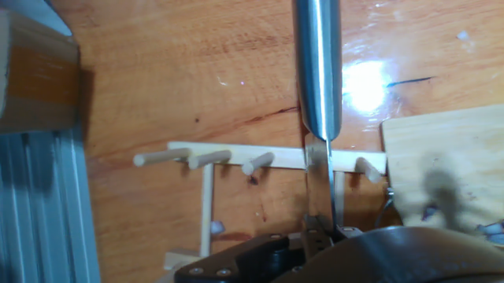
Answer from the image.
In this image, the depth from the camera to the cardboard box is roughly 0.351 meters.
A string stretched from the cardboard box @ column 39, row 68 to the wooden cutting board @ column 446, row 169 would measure 0.393 meters.
